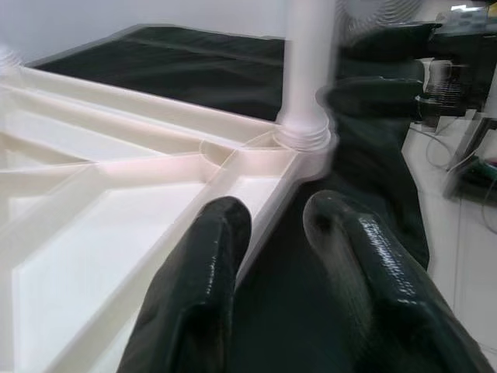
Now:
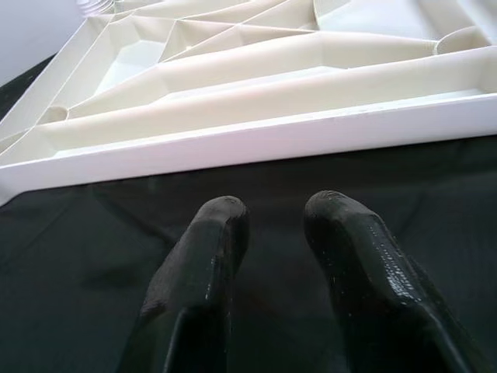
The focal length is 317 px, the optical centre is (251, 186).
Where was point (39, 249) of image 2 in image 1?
out of view
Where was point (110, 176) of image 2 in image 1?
out of view
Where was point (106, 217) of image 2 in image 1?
out of view
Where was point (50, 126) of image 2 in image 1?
out of view
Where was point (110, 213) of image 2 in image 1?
out of view
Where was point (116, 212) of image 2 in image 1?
out of view
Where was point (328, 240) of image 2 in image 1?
on the gripper
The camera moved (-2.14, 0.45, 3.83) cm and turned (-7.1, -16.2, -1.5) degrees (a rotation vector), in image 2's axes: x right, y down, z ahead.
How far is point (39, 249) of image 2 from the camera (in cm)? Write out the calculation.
In image 1: out of view, so can't triangulate
Depth by eye ≈ 18.8 cm
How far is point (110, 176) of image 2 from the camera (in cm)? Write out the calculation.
In image 1: out of view, so can't triangulate
Depth by eye ≈ 20.2 cm
